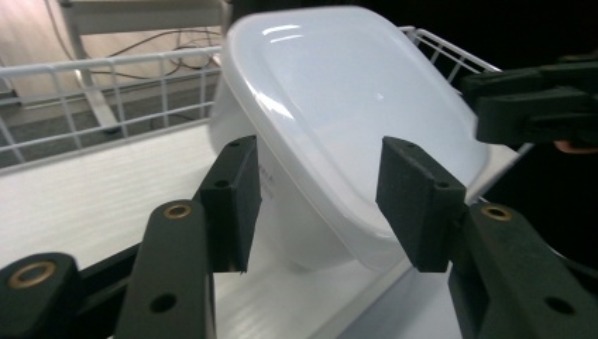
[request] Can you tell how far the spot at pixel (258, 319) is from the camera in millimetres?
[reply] About 307 mm
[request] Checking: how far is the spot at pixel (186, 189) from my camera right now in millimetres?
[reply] About 393 mm
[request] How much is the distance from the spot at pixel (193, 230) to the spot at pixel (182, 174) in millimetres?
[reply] About 365 mm
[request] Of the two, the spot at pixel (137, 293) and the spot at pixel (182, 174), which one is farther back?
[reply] The spot at pixel (182, 174)
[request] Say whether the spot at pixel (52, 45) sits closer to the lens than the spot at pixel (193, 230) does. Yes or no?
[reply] No
